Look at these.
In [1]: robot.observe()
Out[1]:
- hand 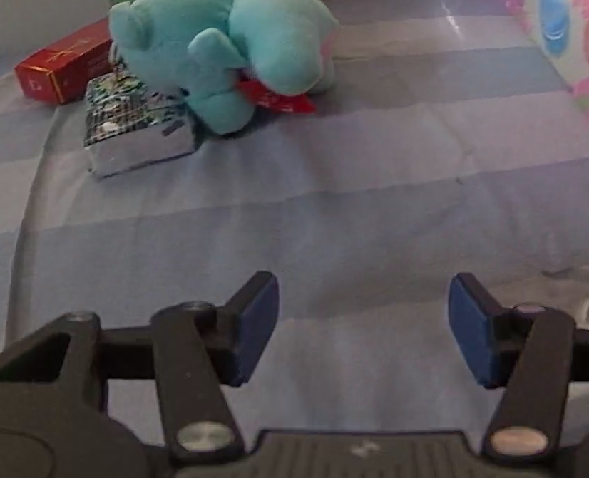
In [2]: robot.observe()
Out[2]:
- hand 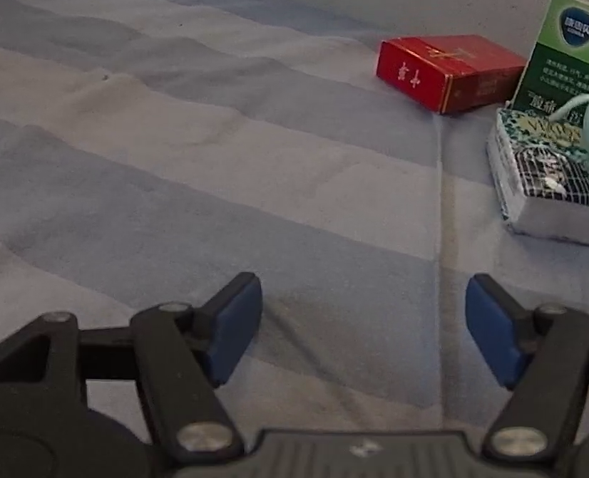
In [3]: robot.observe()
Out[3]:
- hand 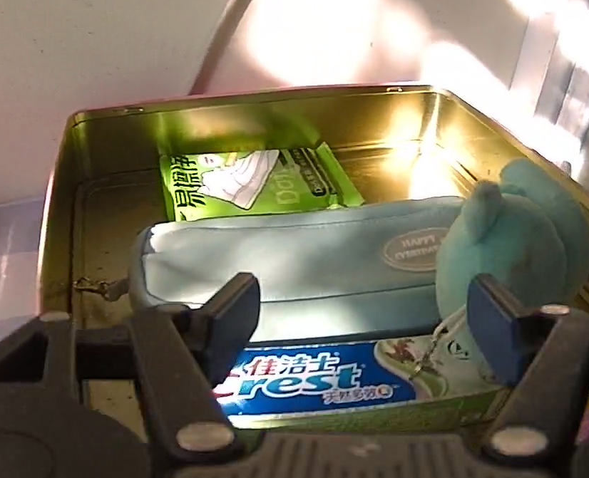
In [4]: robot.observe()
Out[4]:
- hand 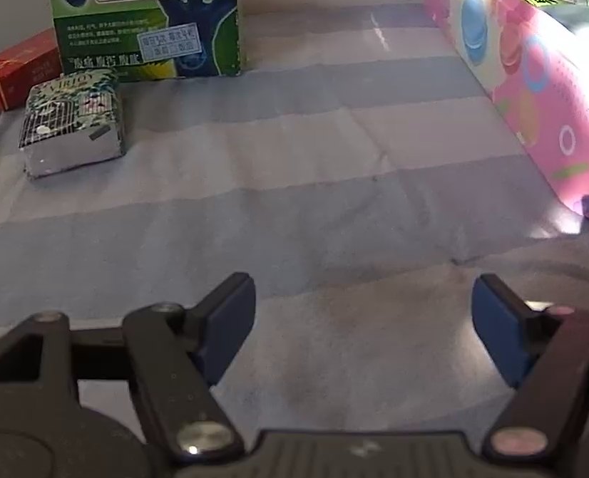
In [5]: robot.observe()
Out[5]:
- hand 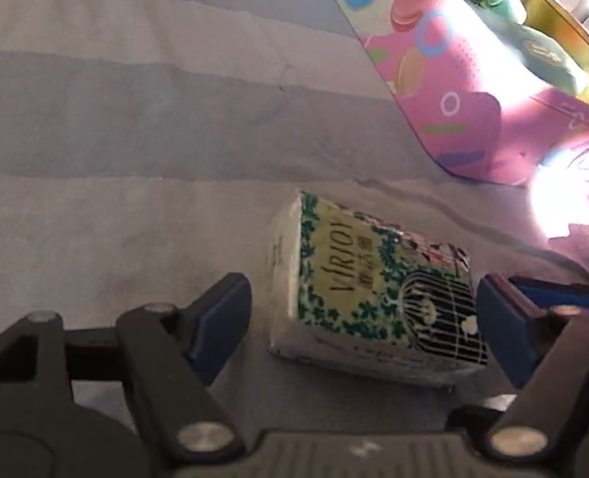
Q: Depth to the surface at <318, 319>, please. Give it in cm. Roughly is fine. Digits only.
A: 15
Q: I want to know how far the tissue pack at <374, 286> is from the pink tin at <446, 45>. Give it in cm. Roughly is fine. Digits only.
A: 17
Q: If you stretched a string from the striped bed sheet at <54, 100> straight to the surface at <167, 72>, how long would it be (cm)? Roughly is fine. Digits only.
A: 6
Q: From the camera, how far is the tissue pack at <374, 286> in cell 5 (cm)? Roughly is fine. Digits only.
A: 17
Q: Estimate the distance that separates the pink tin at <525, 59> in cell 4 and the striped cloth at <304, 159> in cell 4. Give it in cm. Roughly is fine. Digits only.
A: 12
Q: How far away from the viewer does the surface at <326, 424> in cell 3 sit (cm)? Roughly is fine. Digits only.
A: 22
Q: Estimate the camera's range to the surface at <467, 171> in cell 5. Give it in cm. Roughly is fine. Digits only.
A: 28
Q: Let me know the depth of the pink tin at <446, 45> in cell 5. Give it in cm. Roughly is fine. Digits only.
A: 27
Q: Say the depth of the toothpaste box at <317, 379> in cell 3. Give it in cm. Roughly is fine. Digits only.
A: 23
